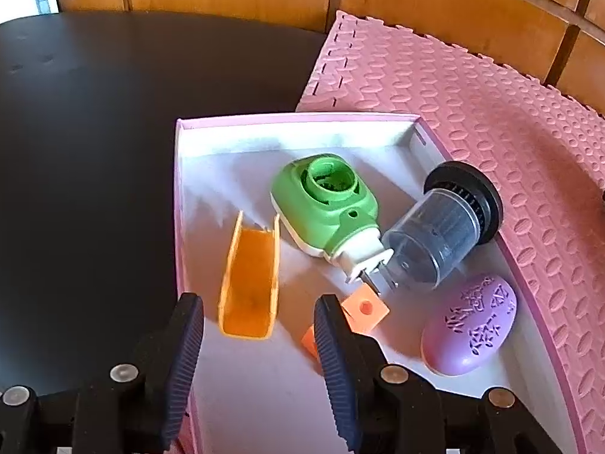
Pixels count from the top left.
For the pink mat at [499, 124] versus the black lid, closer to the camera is the black lid.
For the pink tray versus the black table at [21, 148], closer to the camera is the pink tray.
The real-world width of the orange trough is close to 2.6 cm.
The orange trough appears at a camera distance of 17.1 cm.
